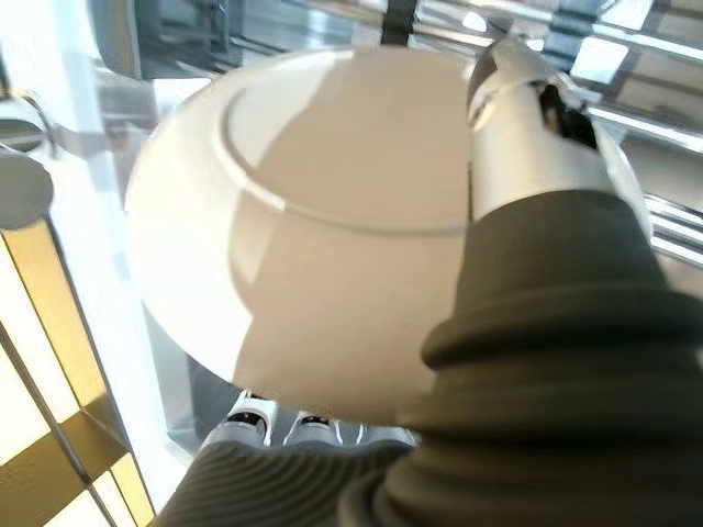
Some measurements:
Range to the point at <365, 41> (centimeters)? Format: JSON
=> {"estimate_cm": 22}
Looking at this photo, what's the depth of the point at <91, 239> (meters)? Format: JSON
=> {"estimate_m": 0.31}
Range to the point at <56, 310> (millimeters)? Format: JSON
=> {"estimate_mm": 373}
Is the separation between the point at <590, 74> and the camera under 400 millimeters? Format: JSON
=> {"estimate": true}
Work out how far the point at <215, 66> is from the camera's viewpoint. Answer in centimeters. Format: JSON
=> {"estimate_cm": 22}
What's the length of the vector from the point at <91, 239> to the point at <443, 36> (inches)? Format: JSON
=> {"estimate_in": 13}
